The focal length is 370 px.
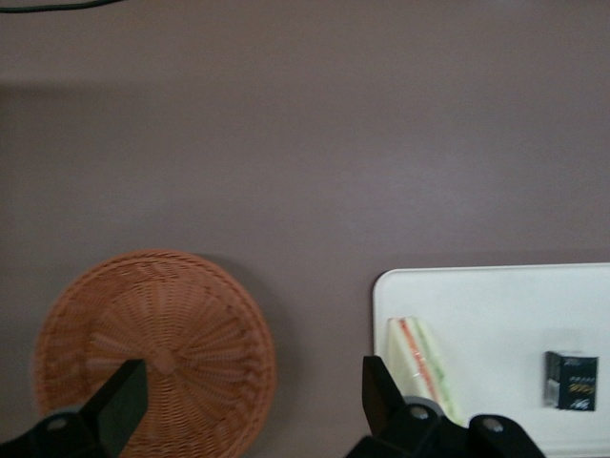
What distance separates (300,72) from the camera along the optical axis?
0.515 m

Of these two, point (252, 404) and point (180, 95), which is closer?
point (252, 404)

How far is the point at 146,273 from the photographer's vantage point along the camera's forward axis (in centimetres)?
47.8

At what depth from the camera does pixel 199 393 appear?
1.601 ft

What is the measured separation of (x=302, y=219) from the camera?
0.510m

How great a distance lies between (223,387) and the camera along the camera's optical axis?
1.604ft

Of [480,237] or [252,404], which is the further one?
[480,237]

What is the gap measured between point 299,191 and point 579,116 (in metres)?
0.413

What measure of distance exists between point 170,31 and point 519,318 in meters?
0.629

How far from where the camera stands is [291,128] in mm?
512

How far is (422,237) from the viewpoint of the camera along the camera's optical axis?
514 mm

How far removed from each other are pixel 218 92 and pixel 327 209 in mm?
222

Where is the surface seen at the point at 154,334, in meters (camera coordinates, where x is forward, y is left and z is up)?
(0.492, 0.204, -0.134)

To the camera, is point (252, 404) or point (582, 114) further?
point (582, 114)

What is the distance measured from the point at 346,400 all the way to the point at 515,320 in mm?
259

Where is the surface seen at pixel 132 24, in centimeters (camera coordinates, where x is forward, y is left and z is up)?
(51.0, 24.3, 29.1)

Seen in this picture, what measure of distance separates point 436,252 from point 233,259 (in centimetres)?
28.1

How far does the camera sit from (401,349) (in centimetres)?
49.3

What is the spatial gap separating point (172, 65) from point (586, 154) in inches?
23.52

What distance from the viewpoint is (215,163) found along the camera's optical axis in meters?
0.508

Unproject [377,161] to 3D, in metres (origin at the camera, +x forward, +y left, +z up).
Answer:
(0.514, -0.098, 0.100)
